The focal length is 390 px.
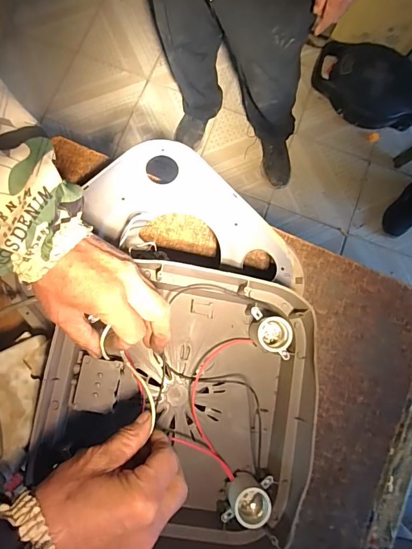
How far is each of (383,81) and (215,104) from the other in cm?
60.6

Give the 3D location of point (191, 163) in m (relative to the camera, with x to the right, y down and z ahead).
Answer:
(-0.019, -0.140, 0.478)

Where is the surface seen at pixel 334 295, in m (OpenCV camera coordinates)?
(0.173, 0.028, 0.538)

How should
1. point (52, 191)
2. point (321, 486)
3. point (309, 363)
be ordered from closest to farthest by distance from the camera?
point (52, 191)
point (309, 363)
point (321, 486)

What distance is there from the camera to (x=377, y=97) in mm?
1349

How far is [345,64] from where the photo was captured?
4.393 feet

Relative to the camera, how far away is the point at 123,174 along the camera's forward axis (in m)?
0.462

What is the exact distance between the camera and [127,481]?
266mm

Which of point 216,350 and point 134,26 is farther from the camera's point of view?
point 134,26

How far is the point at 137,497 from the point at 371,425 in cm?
36.7

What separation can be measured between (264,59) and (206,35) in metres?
0.201

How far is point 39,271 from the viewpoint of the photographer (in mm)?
298

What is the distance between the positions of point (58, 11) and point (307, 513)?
1.606 meters

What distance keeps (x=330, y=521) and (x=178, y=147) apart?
0.503m

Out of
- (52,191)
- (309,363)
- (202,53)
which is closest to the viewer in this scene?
(52,191)

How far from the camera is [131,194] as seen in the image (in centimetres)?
46.0

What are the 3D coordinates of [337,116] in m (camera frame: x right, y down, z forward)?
(0.468, -0.569, 1.403)

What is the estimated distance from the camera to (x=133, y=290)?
319 millimetres

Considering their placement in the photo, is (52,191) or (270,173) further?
(270,173)

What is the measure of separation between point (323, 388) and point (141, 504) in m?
0.329

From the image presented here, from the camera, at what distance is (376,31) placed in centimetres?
134.8

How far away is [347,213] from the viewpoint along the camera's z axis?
4.589ft

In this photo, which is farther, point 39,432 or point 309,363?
point 309,363
